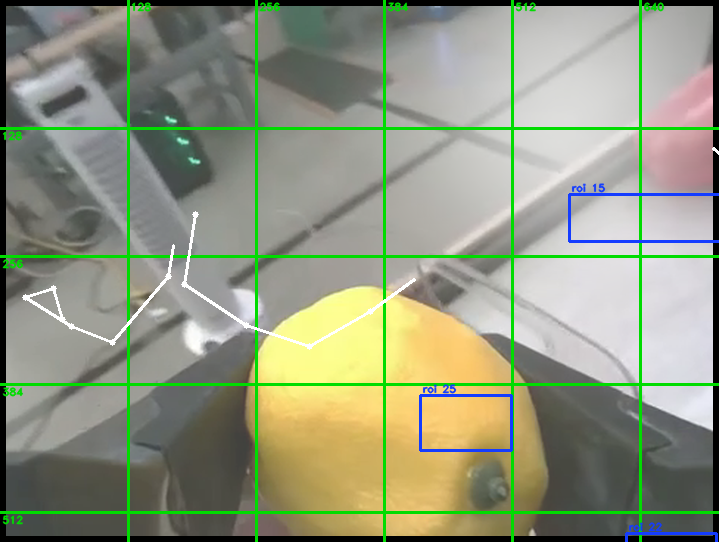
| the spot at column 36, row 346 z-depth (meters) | 2.04 |
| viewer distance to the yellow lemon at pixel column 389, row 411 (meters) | 0.07 |
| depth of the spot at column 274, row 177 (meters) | 2.40 |
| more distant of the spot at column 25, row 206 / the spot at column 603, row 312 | spot at column 25, row 206 |
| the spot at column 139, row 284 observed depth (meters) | 2.11 |
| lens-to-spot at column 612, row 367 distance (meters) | 0.28 |
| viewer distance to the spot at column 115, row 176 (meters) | 1.26 |
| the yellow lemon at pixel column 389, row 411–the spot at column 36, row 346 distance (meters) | 2.48 |
